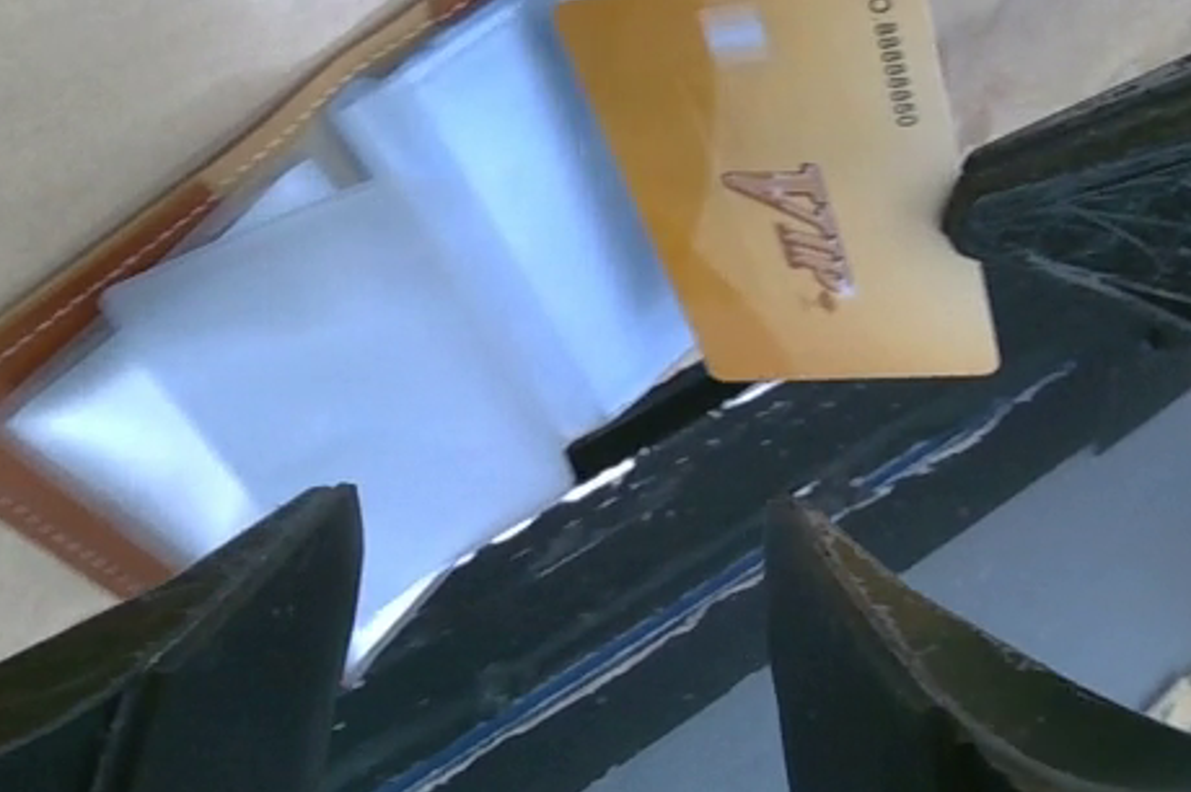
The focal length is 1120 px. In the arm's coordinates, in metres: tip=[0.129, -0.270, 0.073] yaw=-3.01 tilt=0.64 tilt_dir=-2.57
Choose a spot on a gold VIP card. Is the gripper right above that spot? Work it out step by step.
Gold VIP card: at (757, 68)
Where the gripper would land: (380, 321)
Gap right in the image ≈ 0.048 m
Gap up in the image ≈ 0.045 m
Image right, in the arm's axes = (cos(yaw), sin(yaw)) = (cos(-3.01), sin(-3.01)) = (-0.991, -0.131)
Image up, in the arm's axes = (-sin(yaw), cos(yaw)) = (0.131, -0.991)
Move = gap right × image right + gap up × image up = 0.048 × (-0.991, -0.131) + 0.045 × (0.131, -0.991) = (-0.042, -0.051) m
New position = tip + move = (0.129, -0.270) + (-0.042, -0.051) = (0.087, -0.321) m
Distance to move = √((-0.042)² + (-0.051)²) = 0.066 m
Lined up (within 0.02 m)? 0.066 ≥ 0.02, so no
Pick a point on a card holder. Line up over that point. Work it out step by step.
Card holder: at (55, 374)
Where the gripper would land: (380, 321)
Gap right in the image ≈ -0.049 m
Gap up in the image ≈ 0.004 m
Image right, in the arm's axes = (cos(yaw), sin(yaw)) = (cos(-3.01), sin(-3.01)) = (-0.991, -0.131)
Image up, in the arm's axes = (-sin(yaw), cos(yaw)) = (0.131, -0.991)
Move = gap right × image right + gap up × image up = -0.049 × (-0.991, -0.131) + 0.004 × (0.131, -0.991) = (0.049, 0.002) m
New position = tip + move = (0.129, -0.270) + (0.049, 0.002) = (0.178, -0.268) m
Distance to move = √(0.049² + 0.002²) = 0.049 m
Lined up before moving (within 0.02 m)? 0.049 ≥ 0.02, so no
